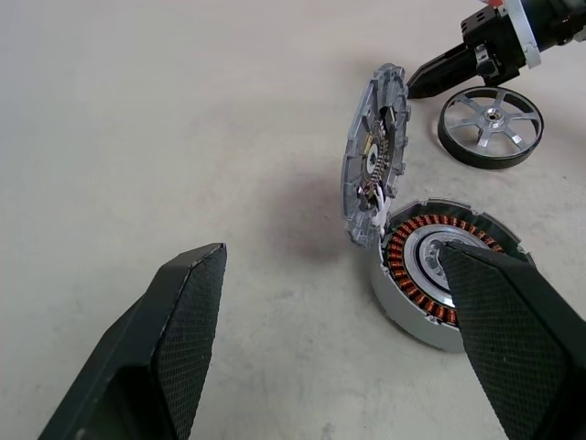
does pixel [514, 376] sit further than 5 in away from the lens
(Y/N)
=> N
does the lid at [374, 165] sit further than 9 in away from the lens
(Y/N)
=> N
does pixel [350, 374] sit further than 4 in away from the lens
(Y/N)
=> Y
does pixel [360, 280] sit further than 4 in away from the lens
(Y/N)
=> Y
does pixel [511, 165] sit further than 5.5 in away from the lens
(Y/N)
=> Y
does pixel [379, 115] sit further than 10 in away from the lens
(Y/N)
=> N
